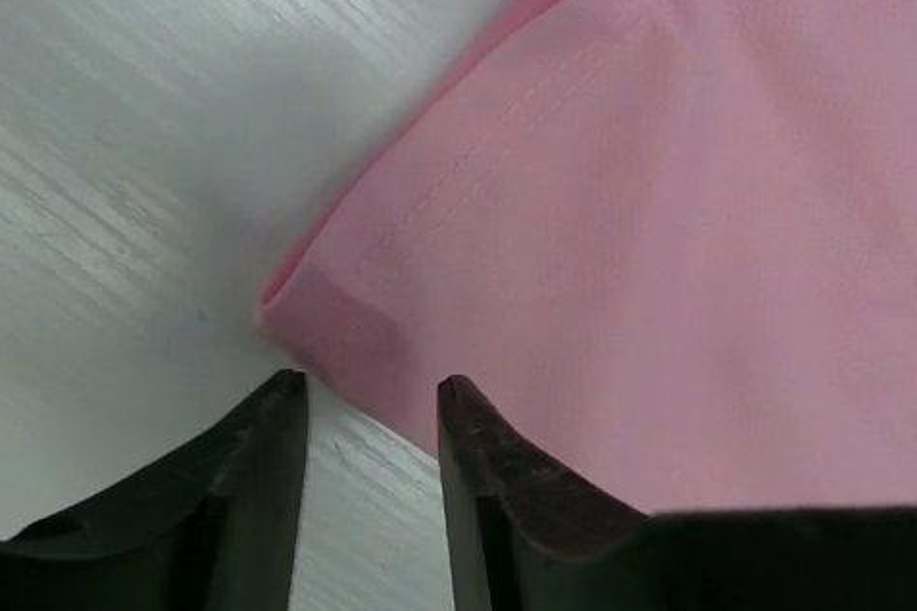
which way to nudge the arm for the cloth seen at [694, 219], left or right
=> right
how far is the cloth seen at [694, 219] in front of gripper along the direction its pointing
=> roughly 35 mm
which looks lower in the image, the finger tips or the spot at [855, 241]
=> the finger tips
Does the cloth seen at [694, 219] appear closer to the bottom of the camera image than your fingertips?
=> no
